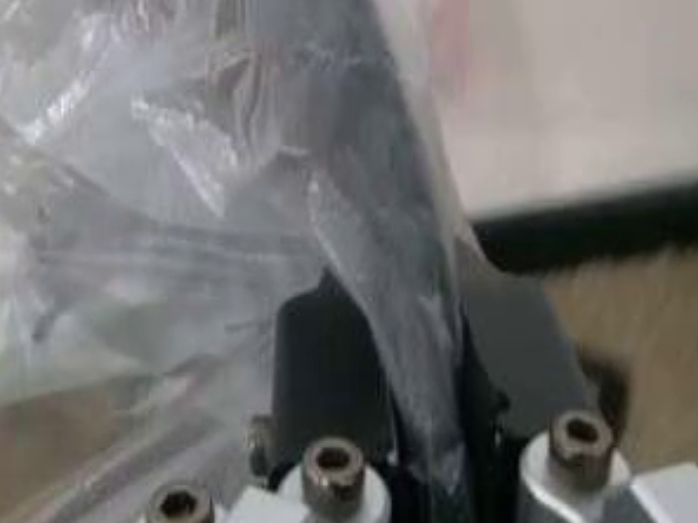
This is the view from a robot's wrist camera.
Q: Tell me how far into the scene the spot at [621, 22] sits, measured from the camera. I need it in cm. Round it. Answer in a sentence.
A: In camera coordinates, the spot at [621, 22] has a depth of 44 centimetres.
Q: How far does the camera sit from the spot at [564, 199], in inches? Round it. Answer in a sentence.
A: The spot at [564, 199] sits 20 inches from the camera.
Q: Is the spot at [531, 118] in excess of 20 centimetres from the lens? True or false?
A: True.
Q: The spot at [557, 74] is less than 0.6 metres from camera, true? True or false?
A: True.
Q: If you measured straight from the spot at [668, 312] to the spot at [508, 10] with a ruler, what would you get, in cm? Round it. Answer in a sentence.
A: The straight-line distance between the spot at [668, 312] and the spot at [508, 10] is 19 centimetres.
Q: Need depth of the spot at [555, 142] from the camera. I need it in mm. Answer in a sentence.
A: Along the camera's viewing axis, the spot at [555, 142] is 488 millimetres out.
